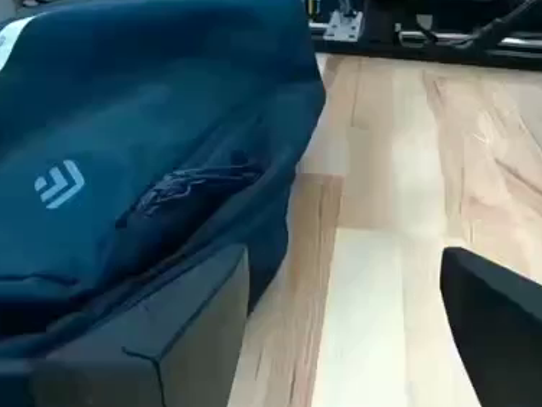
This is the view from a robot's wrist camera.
**Would the gripper have to move left or right to meet the small pale logo located at (x=59, y=185)?**
Left

**Let me know the depth of the small pale logo located at (x=59, y=185).**
25.2 cm

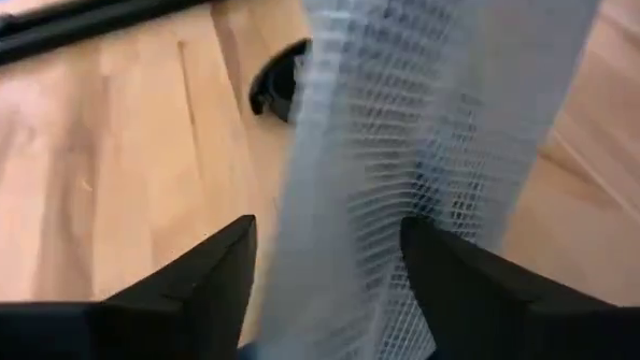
**Would the gripper have to move left or right to meet the pouch located at (x=425, y=114)?**
Right

**Let me know the depth of the pouch located at (x=425, y=114).**
9.8 cm

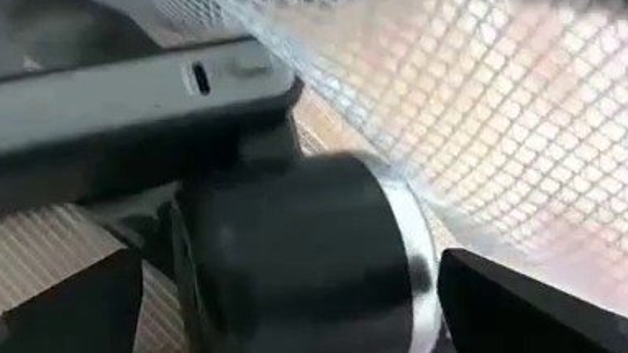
**Would the gripper have to move left or right to meet the grey bar located at (x=63, y=110)?**
Left

**Let me know the depth of the grey bar located at (x=63, y=110).**
10.5 cm

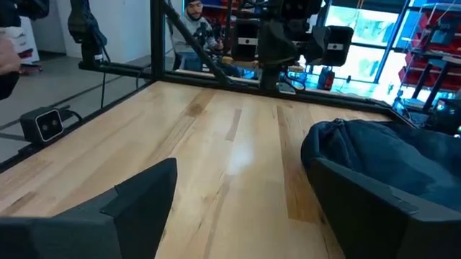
**Would the gripper have to move left or right to meet the backpack located at (x=390, y=155)?**
Right

**Let me know the depth of the backpack located at (x=390, y=155).**
29.7 cm

